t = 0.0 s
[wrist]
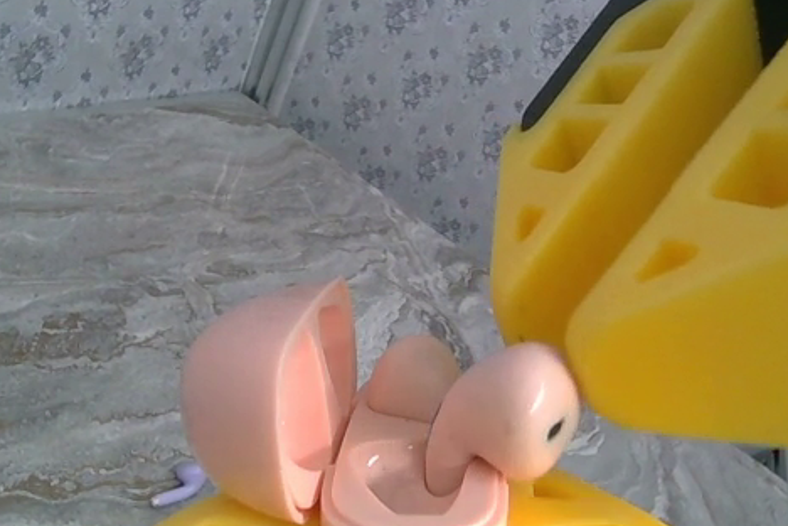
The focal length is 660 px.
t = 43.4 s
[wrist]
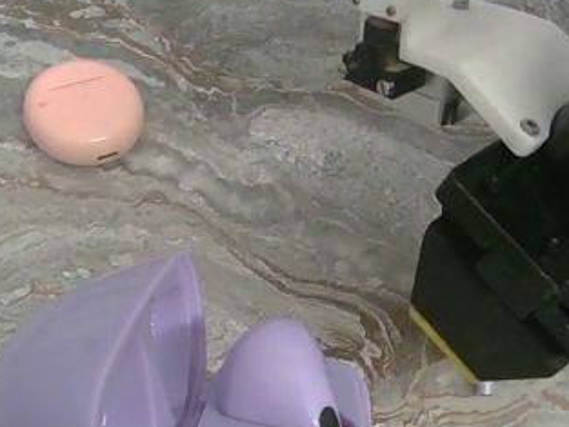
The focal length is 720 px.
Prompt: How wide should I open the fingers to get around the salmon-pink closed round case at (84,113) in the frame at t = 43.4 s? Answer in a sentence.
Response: From the image, the width of the salmon-pink closed round case at (84,113) in the frame at t = 43.4 s is estimated at 49 mm.

